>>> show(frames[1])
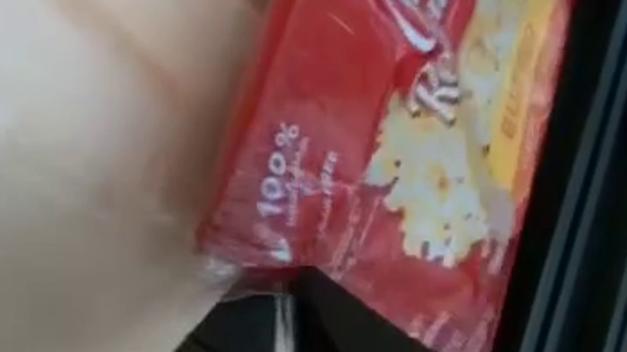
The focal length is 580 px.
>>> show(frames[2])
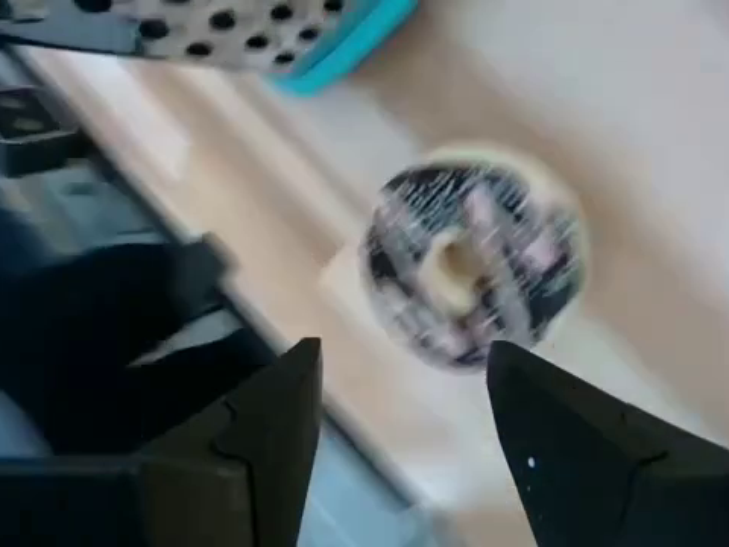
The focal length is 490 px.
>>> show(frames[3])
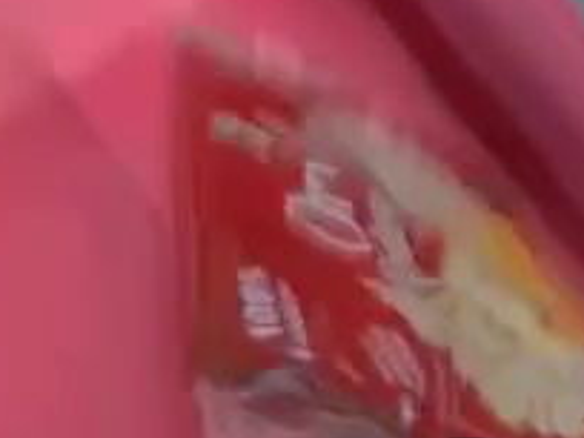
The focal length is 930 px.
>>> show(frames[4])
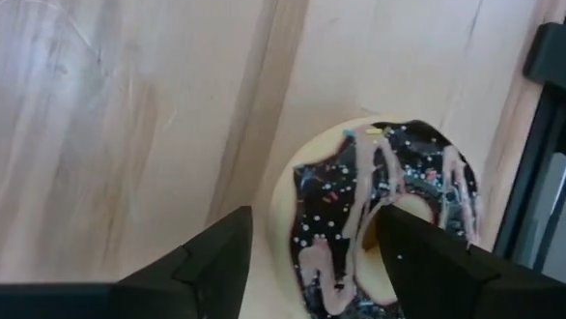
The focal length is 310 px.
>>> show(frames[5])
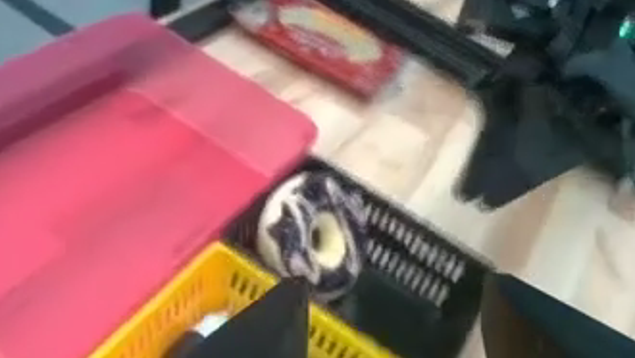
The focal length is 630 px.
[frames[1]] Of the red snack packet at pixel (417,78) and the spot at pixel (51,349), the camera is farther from the red snack packet at pixel (417,78).
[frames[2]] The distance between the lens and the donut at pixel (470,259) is 17.1 cm.
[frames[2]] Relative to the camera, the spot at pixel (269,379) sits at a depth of 8.5 cm.
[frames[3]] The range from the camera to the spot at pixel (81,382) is 25.8 cm.
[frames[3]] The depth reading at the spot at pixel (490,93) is 26.7 cm.
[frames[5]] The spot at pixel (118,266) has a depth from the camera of 41.0 cm.
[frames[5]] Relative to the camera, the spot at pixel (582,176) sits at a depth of 61.2 cm.
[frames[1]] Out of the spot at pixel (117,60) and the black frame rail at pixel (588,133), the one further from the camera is the black frame rail at pixel (588,133).
